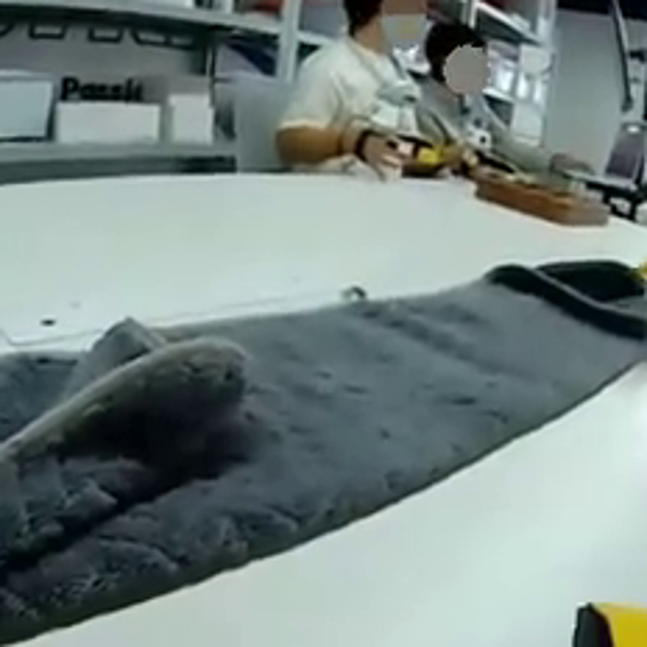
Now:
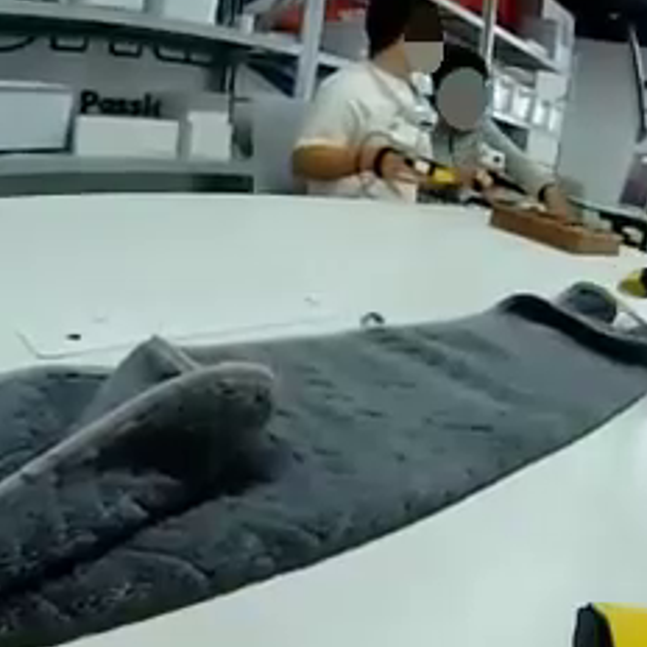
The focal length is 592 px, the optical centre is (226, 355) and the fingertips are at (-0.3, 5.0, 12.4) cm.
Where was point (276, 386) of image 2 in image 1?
[250, 364]
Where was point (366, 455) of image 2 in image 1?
[347, 433]
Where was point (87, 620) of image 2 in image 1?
[54, 614]
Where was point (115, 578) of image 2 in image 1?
[82, 569]
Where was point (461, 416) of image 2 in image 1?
[447, 390]
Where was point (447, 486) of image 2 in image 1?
[433, 463]
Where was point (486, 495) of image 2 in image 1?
[472, 471]
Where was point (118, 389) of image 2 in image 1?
[89, 373]
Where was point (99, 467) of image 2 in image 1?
[62, 453]
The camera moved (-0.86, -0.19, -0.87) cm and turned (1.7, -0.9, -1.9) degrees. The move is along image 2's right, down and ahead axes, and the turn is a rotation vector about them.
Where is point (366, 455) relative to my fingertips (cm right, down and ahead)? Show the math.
Match in image 1: (347, 433)
Lens distortion: too large to triangulate
Depth by eye ≈ 27.3 cm
Right of the camera ≈ 6.7 cm
Down from the camera ≈ 4.8 cm
From the fingertips = (right, down, depth) - fingertips = (6.7, 4.8, 27.3) - (-0.3, 5.0, 12.4) = (7.0, -0.2, 14.9) cm
Between the fingers? no
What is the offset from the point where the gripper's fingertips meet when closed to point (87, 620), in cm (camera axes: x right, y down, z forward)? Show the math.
Match in image 1: (54, 614)
Lens distortion: too large to triangulate
Depth by eye ≈ 16.9 cm
Right of the camera ≈ -4.3 cm
Down from the camera ≈ 8.3 cm
From the fingertips = (right, down, depth) - fingertips = (-4.3, 8.3, 16.9) - (-0.3, 5.0, 12.4) = (-4.0, 3.3, 4.5) cm
Between the fingers? no
